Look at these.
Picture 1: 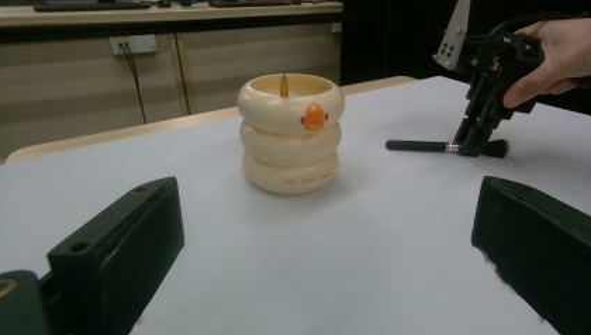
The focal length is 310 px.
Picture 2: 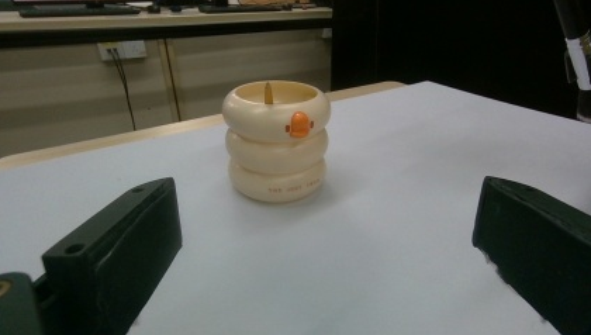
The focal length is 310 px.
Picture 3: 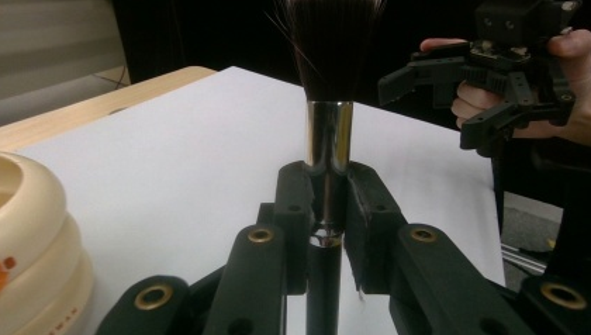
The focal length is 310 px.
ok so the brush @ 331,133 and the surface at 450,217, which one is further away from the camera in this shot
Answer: The surface at 450,217
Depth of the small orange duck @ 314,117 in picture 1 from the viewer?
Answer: Roughly 0.256 meters
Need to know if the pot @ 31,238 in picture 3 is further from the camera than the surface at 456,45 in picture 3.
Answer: Nope
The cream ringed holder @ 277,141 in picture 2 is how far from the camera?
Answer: Roughly 0.261 meters
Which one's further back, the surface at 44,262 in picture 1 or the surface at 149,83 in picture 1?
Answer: The surface at 149,83 in picture 1
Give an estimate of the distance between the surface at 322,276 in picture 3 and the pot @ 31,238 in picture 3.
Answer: Roughly 0.145 meters
